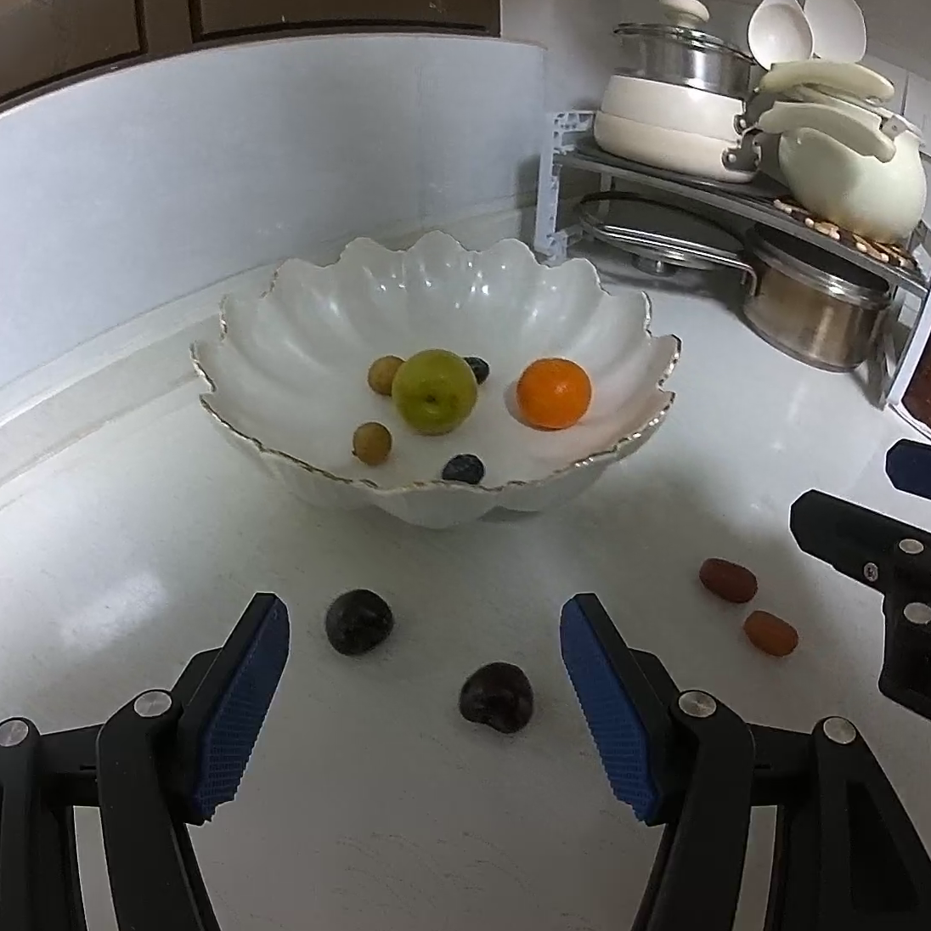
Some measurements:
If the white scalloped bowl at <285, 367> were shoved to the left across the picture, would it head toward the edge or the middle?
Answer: the edge
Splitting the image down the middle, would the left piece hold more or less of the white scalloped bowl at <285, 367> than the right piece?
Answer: more
